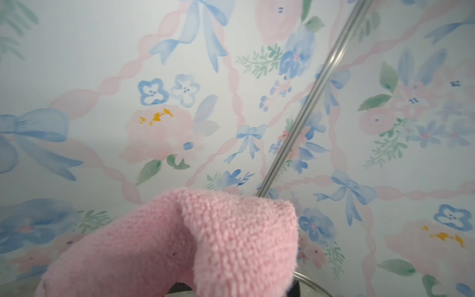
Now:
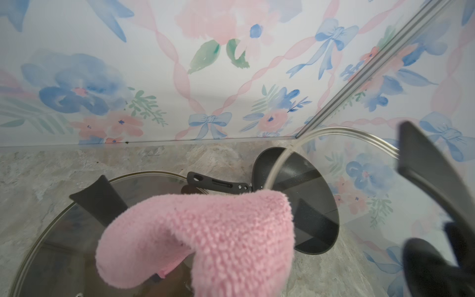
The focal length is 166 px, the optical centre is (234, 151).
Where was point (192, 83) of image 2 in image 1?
[141, 191]
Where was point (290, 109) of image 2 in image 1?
[239, 183]
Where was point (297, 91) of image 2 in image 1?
[239, 170]
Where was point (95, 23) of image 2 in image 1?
[48, 176]
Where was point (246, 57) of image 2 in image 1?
[185, 162]
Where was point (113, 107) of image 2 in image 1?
[61, 232]
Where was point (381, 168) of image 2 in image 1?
[322, 219]
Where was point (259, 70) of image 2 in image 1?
[199, 166]
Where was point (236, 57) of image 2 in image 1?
[177, 164]
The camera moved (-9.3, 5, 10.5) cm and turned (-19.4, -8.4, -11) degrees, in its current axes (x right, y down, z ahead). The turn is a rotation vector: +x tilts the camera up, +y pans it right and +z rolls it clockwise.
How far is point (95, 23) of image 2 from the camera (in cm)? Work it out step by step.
Match in image 1: (48, 176)
Lens distortion: small, but non-square pixels can throw off triangulation
Depth by eye ≈ 26.3 cm
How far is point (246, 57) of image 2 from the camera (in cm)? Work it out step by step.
Match in image 1: (185, 162)
Lens distortion: small, but non-square pixels can throw off triangulation
Depth by eye ≈ 41.1 cm
